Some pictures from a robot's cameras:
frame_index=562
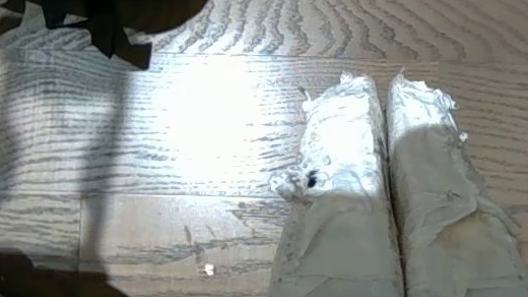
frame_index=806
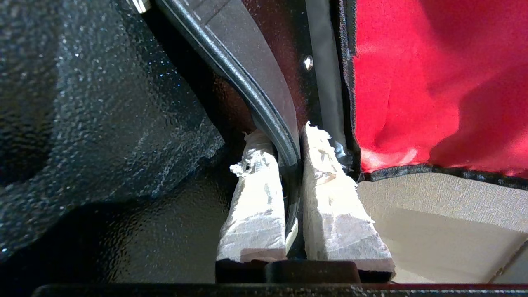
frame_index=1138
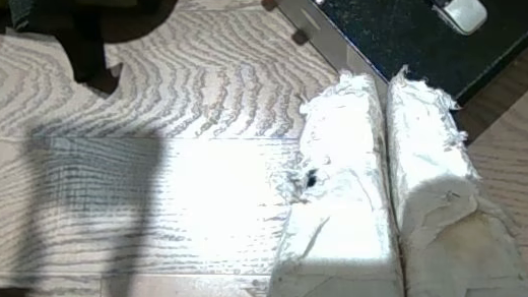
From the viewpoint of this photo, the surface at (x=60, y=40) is 67.6 cm away.
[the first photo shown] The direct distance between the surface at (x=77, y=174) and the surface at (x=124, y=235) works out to 7.2 cm.
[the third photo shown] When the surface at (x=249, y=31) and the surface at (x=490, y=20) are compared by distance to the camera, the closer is the surface at (x=490, y=20).
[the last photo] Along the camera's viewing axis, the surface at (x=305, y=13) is 57.5 cm out.
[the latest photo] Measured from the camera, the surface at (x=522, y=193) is 62.3 cm away.
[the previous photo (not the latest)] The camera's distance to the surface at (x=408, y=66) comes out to 19.7 cm.
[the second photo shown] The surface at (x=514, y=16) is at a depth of 15.0 cm.
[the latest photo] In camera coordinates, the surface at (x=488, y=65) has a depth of 49.5 cm.
